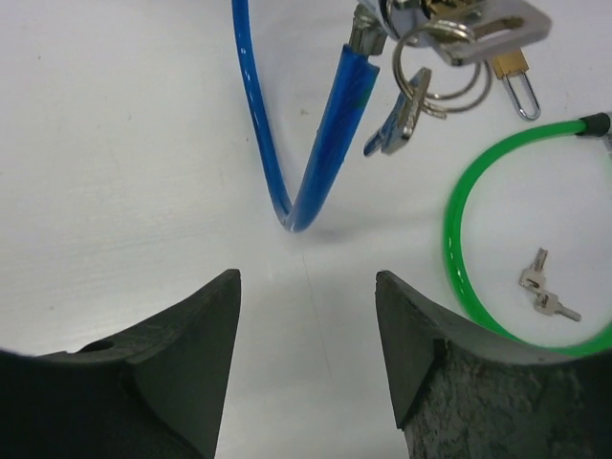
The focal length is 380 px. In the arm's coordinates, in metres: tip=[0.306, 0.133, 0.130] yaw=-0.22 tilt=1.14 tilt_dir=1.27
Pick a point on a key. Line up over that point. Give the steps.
Key: at (547, 305)
Going straight down, the gripper lands at: (279, 304)
Gap right in the picture ~ 0.216 m
Gap up in the picture ~ 0.001 m
Picture right, in the arm's axes = (cos(yaw), sin(yaw)) = (cos(-0.22), sin(-0.22)) = (0.976, -0.218)
Picture up, in the arm's axes = (-sin(yaw), cos(yaw)) = (0.218, 0.976)
Move = gap right * picture right + gap up * picture up = 0.216 * (0.976, -0.218) + 0.001 * (0.218, 0.976) = (0.211, -0.046) m
New position = tip + move = (0.306, 0.133) + (0.211, -0.046) = (0.517, 0.087) m
Length of the move = sqrt(0.211**2 + (-0.046)**2) = 0.216 m
Lined up before moving (within 0.02 m)? 0.216 >= 0.02, so no
